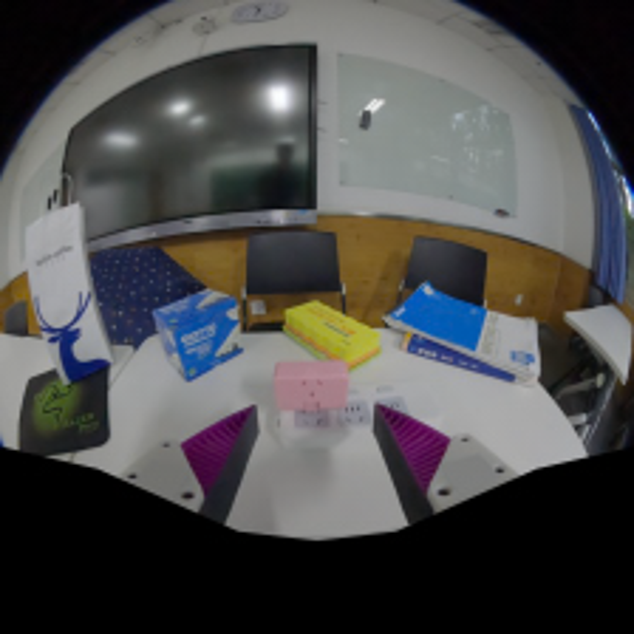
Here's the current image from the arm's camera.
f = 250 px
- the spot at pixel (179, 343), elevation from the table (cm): 6.8
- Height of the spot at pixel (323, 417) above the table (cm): 3.1
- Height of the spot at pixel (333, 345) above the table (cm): 3.7
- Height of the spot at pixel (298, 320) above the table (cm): 4.1
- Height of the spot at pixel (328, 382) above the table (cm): 8.3
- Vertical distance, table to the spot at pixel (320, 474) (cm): 0.0
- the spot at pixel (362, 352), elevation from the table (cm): 3.0
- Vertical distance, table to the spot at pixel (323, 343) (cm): 3.2
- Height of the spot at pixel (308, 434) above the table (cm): 2.6
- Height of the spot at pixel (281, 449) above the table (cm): 0.0
